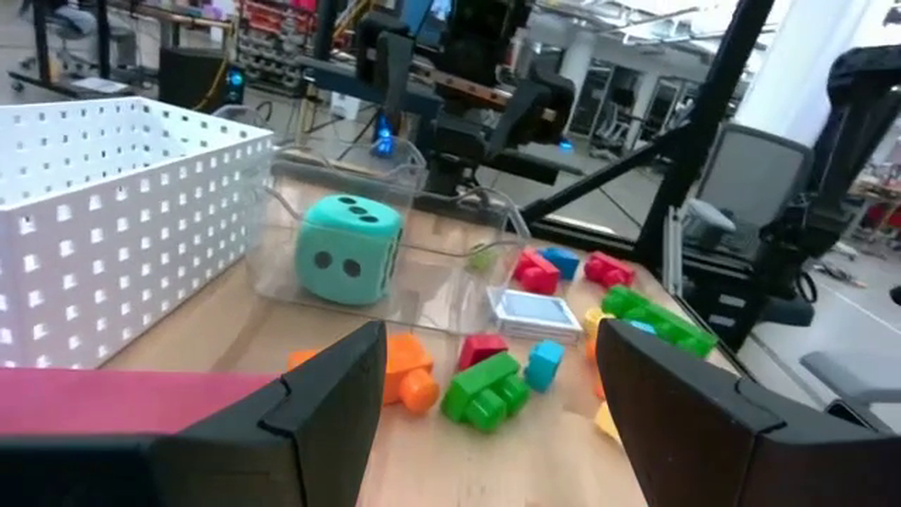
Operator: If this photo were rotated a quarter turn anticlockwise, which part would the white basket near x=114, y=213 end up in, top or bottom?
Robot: bottom
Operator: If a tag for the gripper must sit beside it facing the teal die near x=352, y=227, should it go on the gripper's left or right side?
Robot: left
